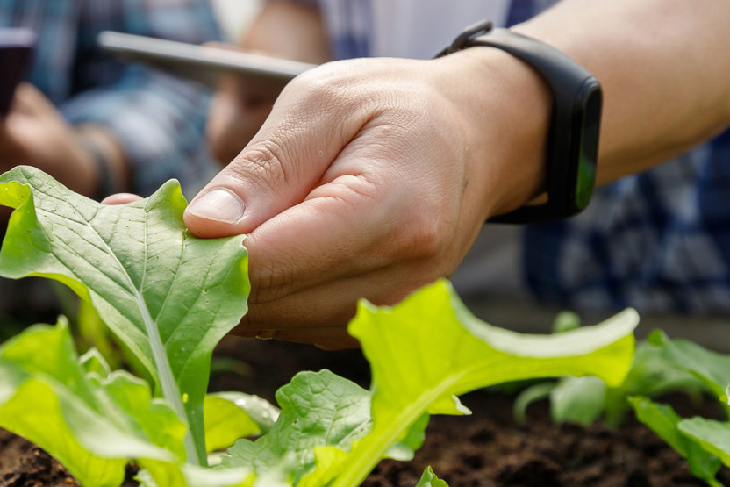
Prompt: Camera-to-green leaf at column 129, row 275 range? Give it in inches.
Response: I'd say 16.4 in.

